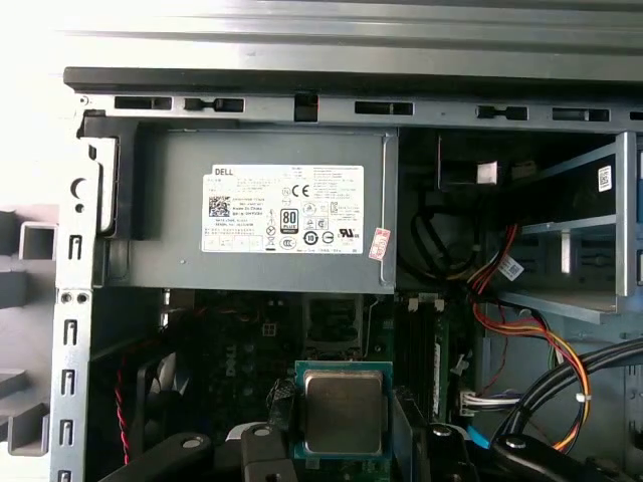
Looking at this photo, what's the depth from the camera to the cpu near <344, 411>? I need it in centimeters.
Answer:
15.1
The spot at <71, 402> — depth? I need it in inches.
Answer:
6.9
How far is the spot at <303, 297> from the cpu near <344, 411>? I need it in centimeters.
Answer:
17.4
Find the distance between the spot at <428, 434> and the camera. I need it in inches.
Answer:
4.4
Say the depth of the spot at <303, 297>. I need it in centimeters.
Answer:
32.2
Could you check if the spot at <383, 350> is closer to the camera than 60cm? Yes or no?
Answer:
yes
